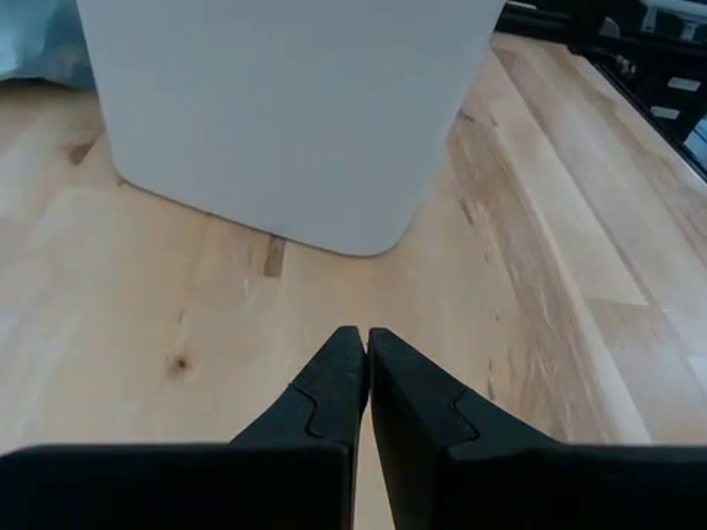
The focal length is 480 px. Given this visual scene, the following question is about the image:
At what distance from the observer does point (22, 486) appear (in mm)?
33

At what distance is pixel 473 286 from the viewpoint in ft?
0.896

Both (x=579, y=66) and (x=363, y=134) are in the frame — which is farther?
(x=579, y=66)

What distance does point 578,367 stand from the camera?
0.809 ft

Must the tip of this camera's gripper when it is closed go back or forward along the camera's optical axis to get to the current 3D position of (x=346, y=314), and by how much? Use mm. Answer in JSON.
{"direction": "forward", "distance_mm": 130}

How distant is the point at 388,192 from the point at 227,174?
0.279 feet

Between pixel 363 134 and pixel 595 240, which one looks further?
pixel 595 240

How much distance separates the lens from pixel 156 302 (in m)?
0.221

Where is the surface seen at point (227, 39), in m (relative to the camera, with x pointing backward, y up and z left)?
(-0.199, 0.096, 0.053)

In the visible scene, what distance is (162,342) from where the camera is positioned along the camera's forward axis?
206 millimetres

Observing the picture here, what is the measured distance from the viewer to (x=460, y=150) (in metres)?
0.380

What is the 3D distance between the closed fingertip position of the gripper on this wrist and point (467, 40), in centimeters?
13.3

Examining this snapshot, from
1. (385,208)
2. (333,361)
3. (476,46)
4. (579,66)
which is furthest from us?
(579,66)

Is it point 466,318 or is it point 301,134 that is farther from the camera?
point 466,318

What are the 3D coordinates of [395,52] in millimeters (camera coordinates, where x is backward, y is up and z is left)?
(-189, 84, -16)

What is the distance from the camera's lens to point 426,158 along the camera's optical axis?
0.738 feet

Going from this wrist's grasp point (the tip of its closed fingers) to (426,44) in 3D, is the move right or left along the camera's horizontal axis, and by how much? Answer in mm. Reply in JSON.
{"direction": "right", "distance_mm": 24}

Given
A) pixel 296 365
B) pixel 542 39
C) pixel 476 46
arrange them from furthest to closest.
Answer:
pixel 542 39 > pixel 296 365 > pixel 476 46

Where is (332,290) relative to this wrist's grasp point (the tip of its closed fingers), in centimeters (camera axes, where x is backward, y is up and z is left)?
(-13.8, 0.7, 1.5)

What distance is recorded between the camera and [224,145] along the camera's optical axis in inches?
9.31

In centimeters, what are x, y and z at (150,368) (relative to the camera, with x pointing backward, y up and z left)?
(-19.6, -4.4, 8.6)

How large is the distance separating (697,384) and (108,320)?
0.296 metres

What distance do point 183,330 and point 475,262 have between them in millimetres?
170

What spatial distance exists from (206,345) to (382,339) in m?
0.134

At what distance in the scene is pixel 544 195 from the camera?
360mm

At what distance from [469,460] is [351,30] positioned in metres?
0.174

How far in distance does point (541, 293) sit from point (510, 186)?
0.354 ft
